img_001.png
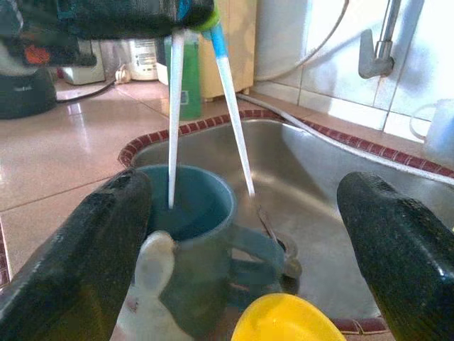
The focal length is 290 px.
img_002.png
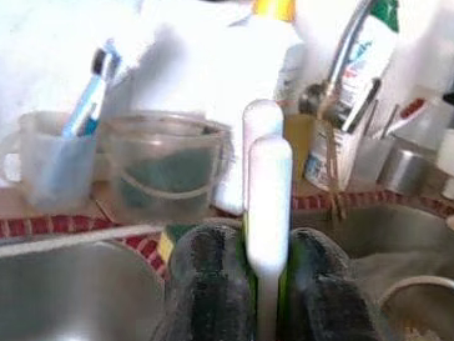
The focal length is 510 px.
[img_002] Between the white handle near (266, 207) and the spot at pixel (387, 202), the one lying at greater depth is the spot at pixel (387, 202).
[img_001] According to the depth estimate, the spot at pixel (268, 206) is 57 centimeters from the camera.
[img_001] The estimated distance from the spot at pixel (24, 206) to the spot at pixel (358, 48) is 54 centimeters.
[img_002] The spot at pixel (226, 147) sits 52 centimeters from the camera.
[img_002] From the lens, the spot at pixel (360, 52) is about 62 centimeters away.
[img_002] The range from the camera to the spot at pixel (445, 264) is 71 centimeters.
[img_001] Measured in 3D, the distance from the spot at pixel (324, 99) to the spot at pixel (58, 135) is 50 centimeters.
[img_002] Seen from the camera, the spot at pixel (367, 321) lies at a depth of 7 centimeters.
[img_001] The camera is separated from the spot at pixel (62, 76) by 80 centimeters.
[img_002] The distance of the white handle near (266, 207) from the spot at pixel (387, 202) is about 68 centimeters.
